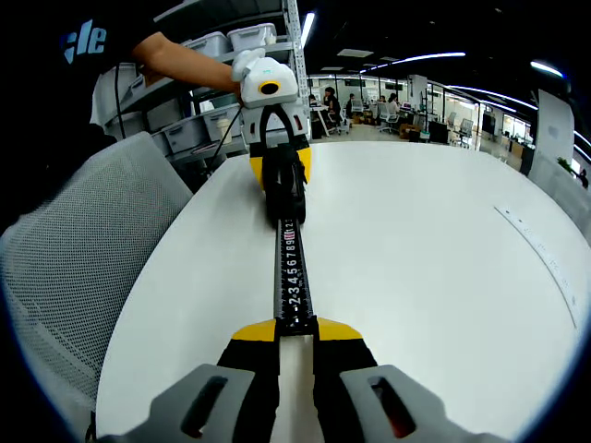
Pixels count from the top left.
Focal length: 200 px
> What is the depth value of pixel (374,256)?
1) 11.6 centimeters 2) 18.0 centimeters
2
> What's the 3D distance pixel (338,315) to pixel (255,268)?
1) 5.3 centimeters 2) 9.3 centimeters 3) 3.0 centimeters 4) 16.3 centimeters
2
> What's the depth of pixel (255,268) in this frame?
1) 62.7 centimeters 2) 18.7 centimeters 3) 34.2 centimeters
2
